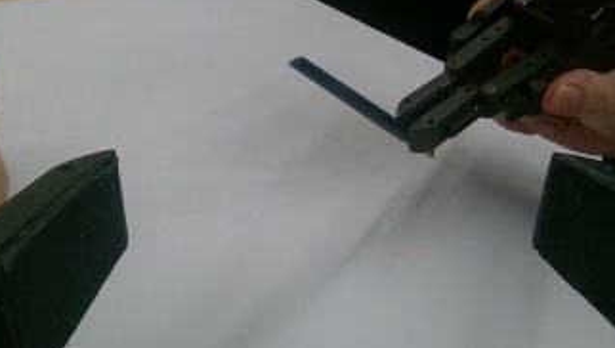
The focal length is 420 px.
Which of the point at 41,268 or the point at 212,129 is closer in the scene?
the point at 41,268

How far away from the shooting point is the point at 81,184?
7.3cm

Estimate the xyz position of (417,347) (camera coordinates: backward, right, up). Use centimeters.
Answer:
(-20.5, 5.3, -8.3)

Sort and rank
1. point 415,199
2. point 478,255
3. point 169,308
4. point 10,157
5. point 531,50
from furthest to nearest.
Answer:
point 415,199, point 478,255, point 531,50, point 10,157, point 169,308

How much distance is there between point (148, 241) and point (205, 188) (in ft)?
0.163

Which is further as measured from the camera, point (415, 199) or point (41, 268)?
point (415, 199)

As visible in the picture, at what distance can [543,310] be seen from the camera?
0.827ft

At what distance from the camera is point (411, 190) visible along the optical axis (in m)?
0.301

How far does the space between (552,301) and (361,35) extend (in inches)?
13.89

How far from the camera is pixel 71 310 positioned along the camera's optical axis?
7.1cm

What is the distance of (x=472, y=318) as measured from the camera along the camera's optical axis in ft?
0.756

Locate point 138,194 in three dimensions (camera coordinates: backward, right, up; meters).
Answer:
(-0.218, -0.091, -0.011)

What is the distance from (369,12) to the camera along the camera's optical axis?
1119 millimetres

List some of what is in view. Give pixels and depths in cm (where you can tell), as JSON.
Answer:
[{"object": "pencil", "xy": [350, 98]}, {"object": "white sheet", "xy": [245, 247], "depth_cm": 21.5}]

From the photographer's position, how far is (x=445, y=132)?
22.2 cm

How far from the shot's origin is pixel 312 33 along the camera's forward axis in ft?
1.506
